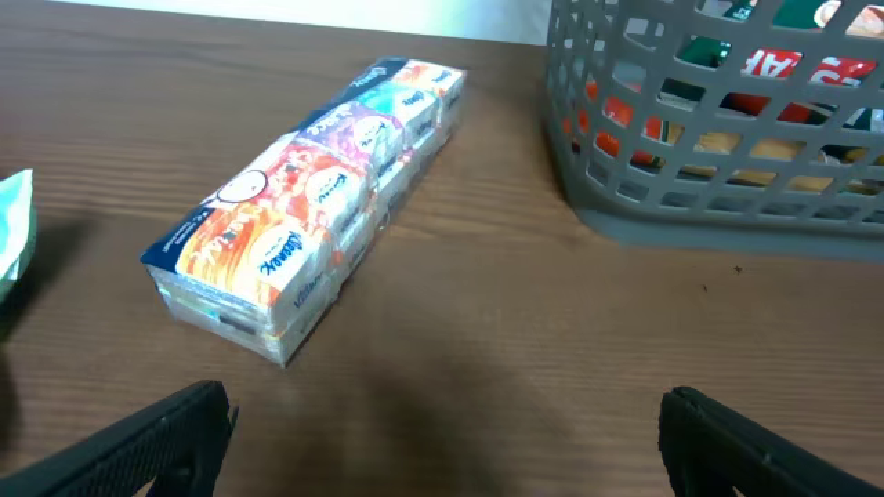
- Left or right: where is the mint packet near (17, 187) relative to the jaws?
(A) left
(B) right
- A
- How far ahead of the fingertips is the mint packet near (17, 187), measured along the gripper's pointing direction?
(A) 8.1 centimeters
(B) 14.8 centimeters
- B
